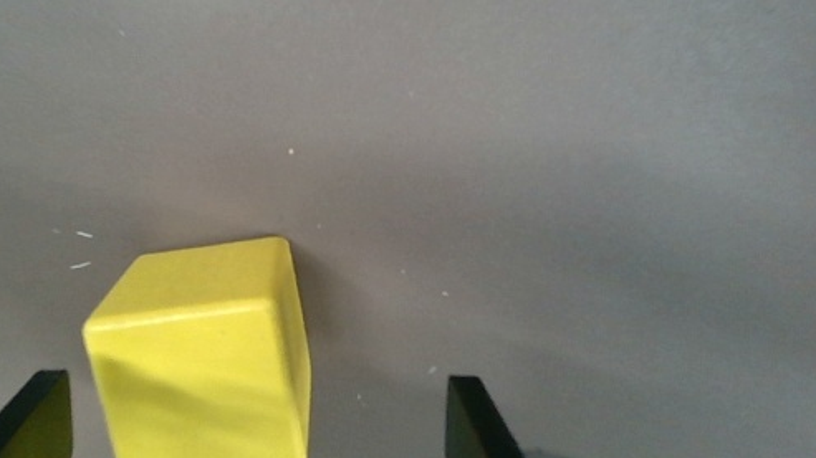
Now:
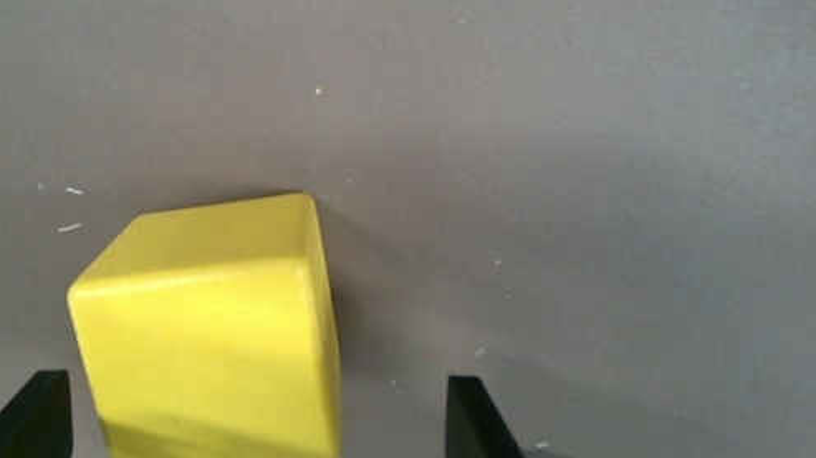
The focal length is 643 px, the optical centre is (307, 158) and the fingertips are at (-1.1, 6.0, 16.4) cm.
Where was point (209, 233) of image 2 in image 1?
[199, 275]
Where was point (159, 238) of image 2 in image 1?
[157, 279]
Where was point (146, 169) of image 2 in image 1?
[146, 215]
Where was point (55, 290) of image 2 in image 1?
[68, 317]
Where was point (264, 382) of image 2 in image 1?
[244, 401]
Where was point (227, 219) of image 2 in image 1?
[214, 261]
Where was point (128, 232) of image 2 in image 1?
[131, 271]
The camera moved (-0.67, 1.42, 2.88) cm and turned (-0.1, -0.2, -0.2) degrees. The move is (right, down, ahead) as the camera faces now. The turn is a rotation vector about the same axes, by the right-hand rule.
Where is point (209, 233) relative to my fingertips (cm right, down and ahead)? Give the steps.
In image 1: (199, 275)
Lens distortion: small
With the camera's turn undone = (199, 275) rotated by (0.1, 0.2, 0.2) degrees = (201, 273)
Parallax in y = 273 - 233 = 40 px
Pixels from centre = 273 - 158 = 115 px
Depth = (focal length * move down - pixels from centre * move ahead) / parallax = (643 * 1.42 - 115 * 2.88) / 40 = (913.06 - 331.2) / 40 = 581.86 / 40 = 14.5 cm
Right of the camera = (x - centre x) * depth / focal length = (209 - 307) * 14.5 / 643 = -2.2 cm
Down from the camera = (y - centre y) * depth / focal length = (233 - 158) * 14.5 / 643 = 1.7 cm
From the fingertips = (right, down, depth) - fingertips = (-2.2, 1.7, 14.5) - (-1.1, 6.0, 16.4) = (-1.1, -4.3, -1.9) cm
Between the fingers? no
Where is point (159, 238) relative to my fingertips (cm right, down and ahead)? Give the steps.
In image 1: (157, 279)
Lens distortion: small
With the camera's turn undone = (157, 279) rotated by (0.1, 0.2, 0.2) degrees = (159, 277)
Parallax in y = 277 - 238 = 39 px
Pixels from centre = 277 - 158 = 119 px
Depth = (focal length * move down - pixels from centre * move ahead) / parallax = (643 * 1.42 - 119 * 2.88) / 39 = (913.06 - 342.72) / 39 = 570.34 / 39 = 14.6 cm
Right of the camera = (x - centre x) * depth / focal length = (159 - 307) * 14.6 / 643 = -3.4 cm
Down from the camera = (y - centre y) * depth / focal length = (238 - 158) * 14.6 / 643 = 1.8 cm
From the fingertips = (right, down, depth) - fingertips = (-3.4, 1.8, 14.6) - (-1.1, 6.0, 16.4) = (-2.3, -4.2, -1.8) cm
Between the fingers? no
